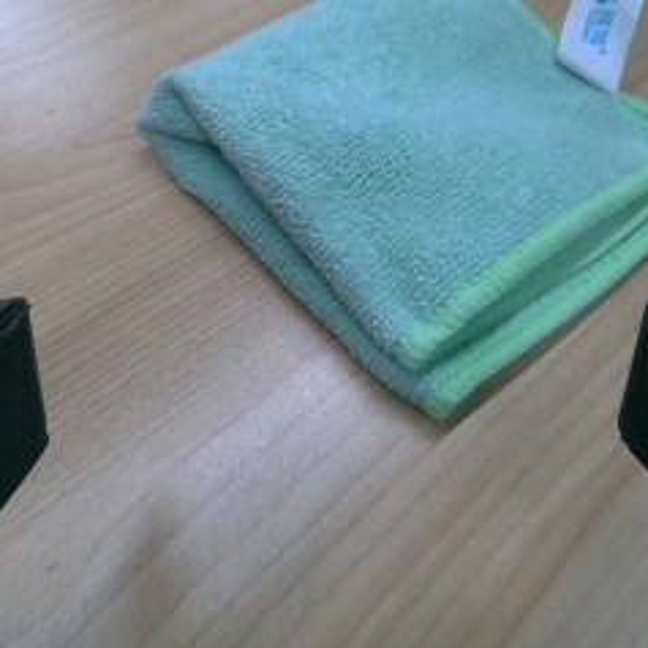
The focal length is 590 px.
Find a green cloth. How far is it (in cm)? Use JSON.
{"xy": [447, 189], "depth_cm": 15.0}
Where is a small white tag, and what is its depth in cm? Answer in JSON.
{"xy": [613, 34], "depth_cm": 18.1}
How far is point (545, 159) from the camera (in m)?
0.160
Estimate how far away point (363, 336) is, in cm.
15.0
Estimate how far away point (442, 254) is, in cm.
14.3
